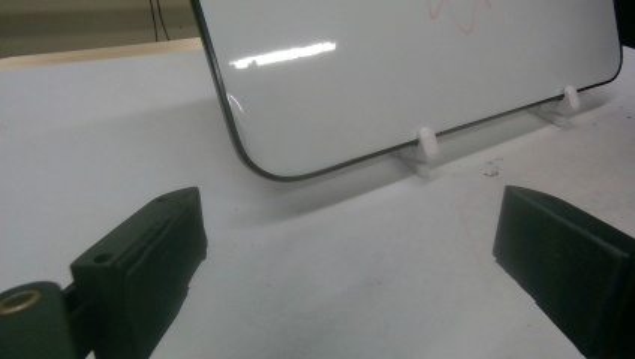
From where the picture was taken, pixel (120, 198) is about 20.6 cm away.
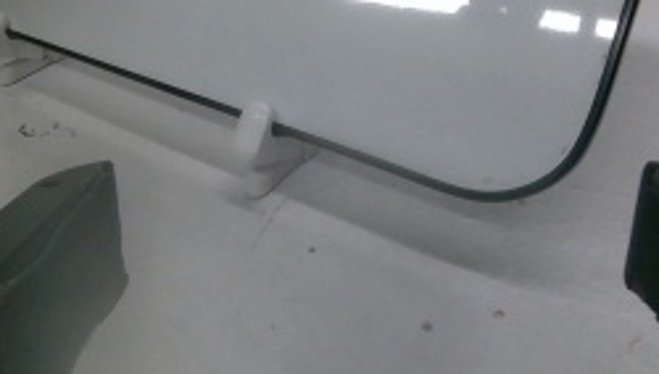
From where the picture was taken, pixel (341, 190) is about 21.8 cm away.
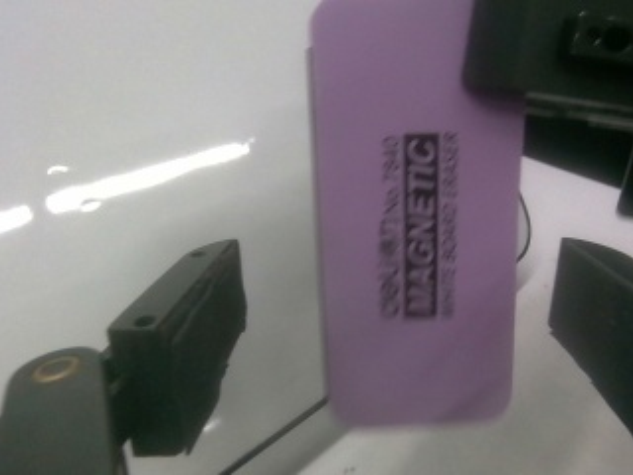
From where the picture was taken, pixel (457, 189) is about 10.0 cm away.
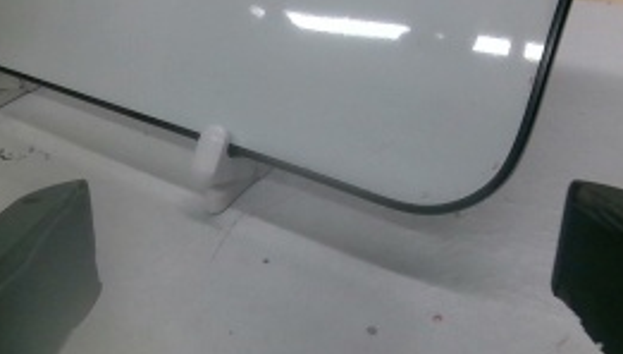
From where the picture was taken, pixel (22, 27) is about 25.8 cm away.
